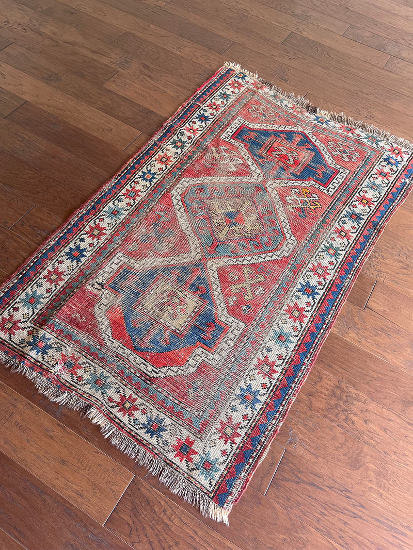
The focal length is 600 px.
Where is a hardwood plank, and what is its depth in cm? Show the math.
Location: (70, 138)
Opposite edges: (15, 111), (122, 164)
Size in the image = sqrt((122 - 15)**2 + (164 - 111)**2) = 119 px
Actual size ~ 48.0 cm
Distance from the camera = focal length * actual size / size in the image = 600 * 48.0 / 119 = 242.0 cm
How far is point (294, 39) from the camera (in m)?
2.793
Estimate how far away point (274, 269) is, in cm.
214.4
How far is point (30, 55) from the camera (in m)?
2.646
